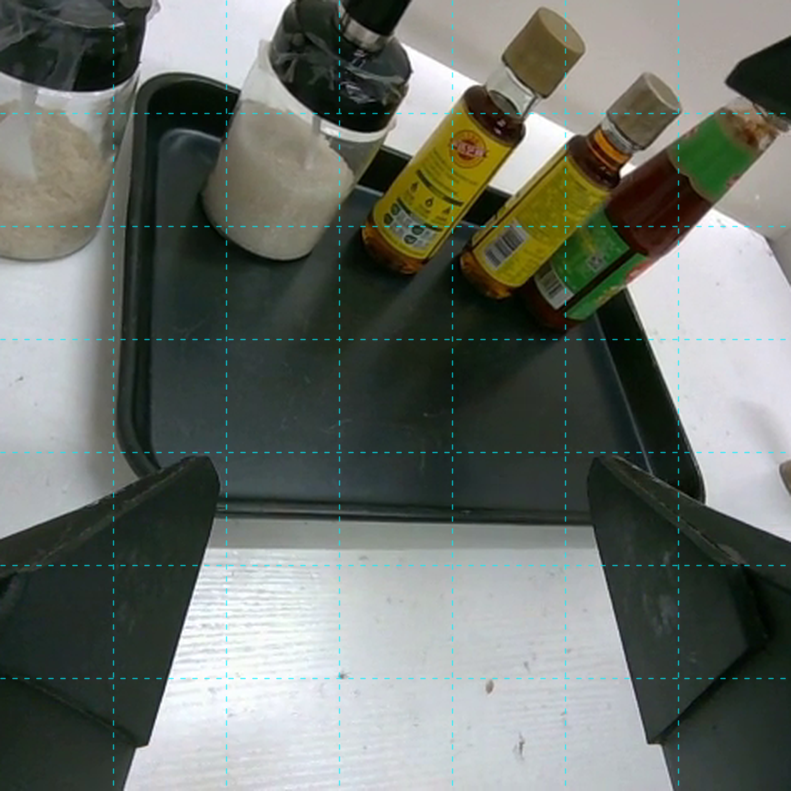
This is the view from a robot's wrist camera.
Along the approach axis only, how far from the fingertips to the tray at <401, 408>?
Something like 12.6 cm.

